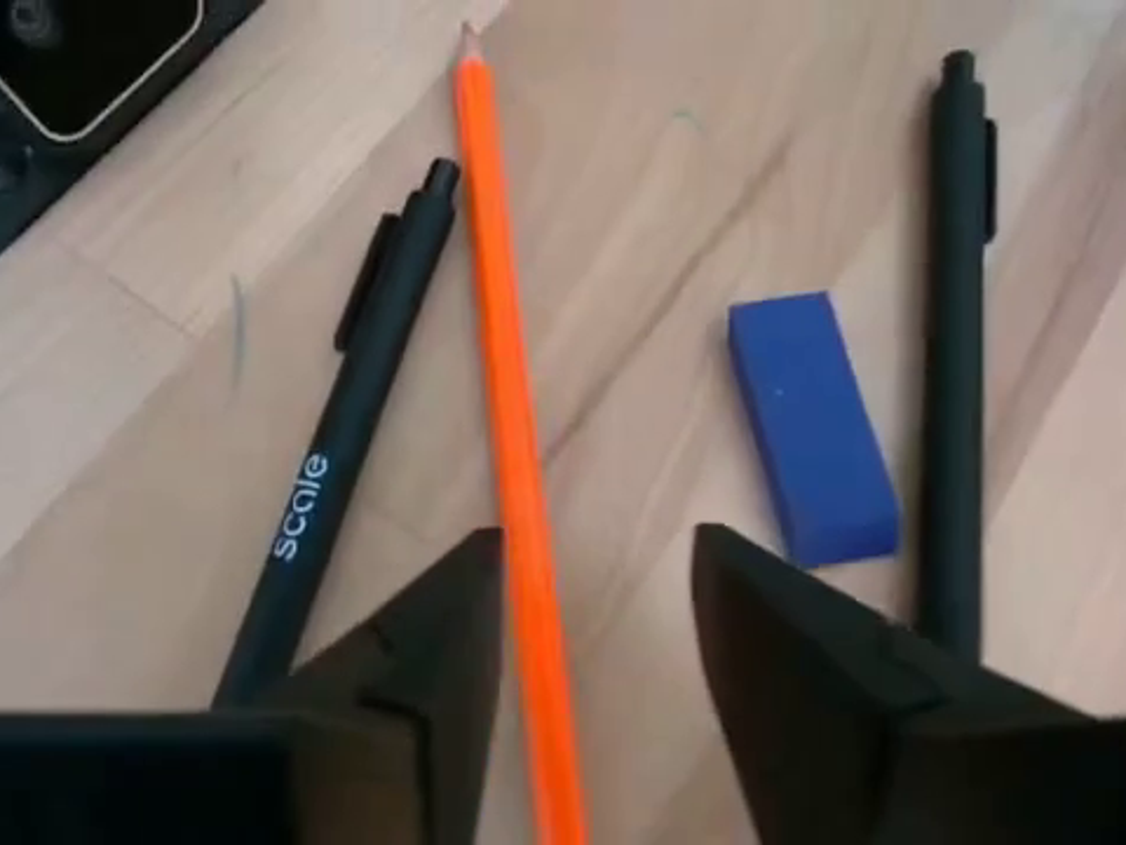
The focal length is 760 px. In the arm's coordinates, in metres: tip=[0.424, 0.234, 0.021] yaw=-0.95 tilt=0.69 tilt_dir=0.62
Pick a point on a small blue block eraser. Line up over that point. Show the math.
Small blue block eraser: at (815, 428)
Where the gripper would land: (581, 578)
Gap right in the picture ≈ 0.042 m
Gap up in the picture ≈ 0.026 m
Picture right, in the arm's axes = (cos(yaw), sin(yaw)) = (cos(-0.95), sin(-0.95)) = (0.582, -0.813)
Picture up, in the arm's axes = (-sin(yaw), cos(yaw)) = (0.813, 0.582)
Move = gap right × picture right + gap up × picture up = 0.042 × (0.582, -0.813) + 0.026 × (0.813, 0.582) = (0.046, -0.019) m
Target = tip + move = (0.424, 0.234) + (0.046, -0.019) = (0.470, 0.215) m
Distance to move = √(0.046² + (-0.019)²) = 0.050 m
Lined up to begin with (within 0.02 m)? 0.050 ≥ 0.02, so no
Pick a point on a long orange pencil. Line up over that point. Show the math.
Long orange pencil: at (517, 447)
Where the gripper would land: (581, 578)
Gap right in the picture ≈ -0.011 m
Gap up in the picture ≈ 0.023 m
Picture right, in the arm's axes = (cos(yaw), sin(yaw)) = (cos(-0.95), sin(-0.95)) = (0.582, -0.813)
Picture up, in the arm's axes = (-sin(yaw), cos(yaw)) = (0.813, 0.582)
Move = gap right × picture right + gap up × picture up = -0.011 × (0.582, -0.813) + 0.023 × (0.813, 0.582) = (0.012, 0.022) m
Target = tip + move = (0.424, 0.234) + (0.012, 0.022) = (0.436, 0.256) m
Distance to move = √(0.012² + 0.022²) = 0.025 m
Lined up to begin with (within 0.02 m)? 0.025 ≥ 0.02, so no
